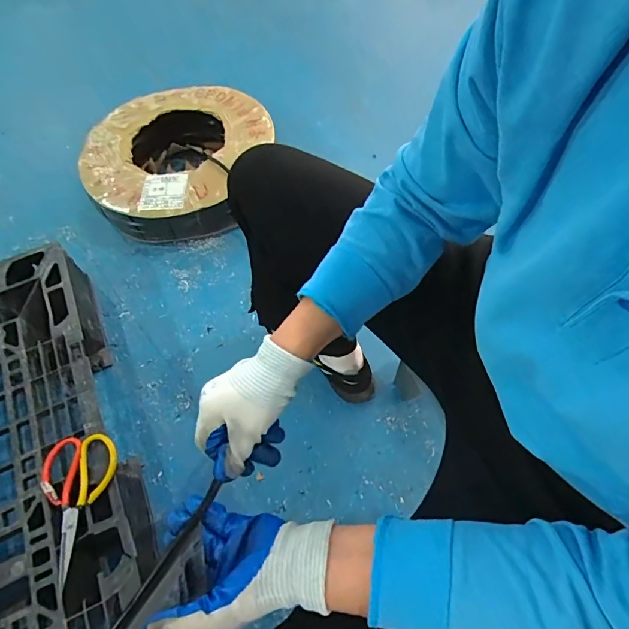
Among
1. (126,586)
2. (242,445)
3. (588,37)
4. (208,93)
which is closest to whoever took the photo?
(588,37)

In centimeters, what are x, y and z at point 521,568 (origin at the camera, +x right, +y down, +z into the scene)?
(13.7, 16.8, 28.2)

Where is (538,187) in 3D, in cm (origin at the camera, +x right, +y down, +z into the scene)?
(13.3, -7.6, 25.4)

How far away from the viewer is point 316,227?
58.5 cm

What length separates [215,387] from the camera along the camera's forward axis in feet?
1.284

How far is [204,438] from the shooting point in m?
0.392

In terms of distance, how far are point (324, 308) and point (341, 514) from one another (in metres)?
0.482

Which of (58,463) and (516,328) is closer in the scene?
(516,328)

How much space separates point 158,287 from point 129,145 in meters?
0.370

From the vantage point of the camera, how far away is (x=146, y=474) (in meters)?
0.772

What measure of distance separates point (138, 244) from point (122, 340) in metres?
0.256

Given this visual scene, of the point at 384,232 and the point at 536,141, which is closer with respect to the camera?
the point at 536,141

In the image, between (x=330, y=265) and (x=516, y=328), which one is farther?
(x=330, y=265)

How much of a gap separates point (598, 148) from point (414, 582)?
29.6cm

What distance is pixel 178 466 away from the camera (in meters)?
0.783

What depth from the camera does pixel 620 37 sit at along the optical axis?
18.4cm

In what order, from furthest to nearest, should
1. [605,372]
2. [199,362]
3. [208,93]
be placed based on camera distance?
[208,93] → [199,362] → [605,372]

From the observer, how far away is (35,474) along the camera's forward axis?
67.5 centimetres

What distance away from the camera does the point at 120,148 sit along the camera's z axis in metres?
1.009

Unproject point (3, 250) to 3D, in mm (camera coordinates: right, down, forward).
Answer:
(-757, -156, 1040)

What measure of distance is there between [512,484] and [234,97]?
1052 millimetres

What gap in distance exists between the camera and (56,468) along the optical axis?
2.236 feet

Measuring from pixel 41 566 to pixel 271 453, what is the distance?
452 millimetres
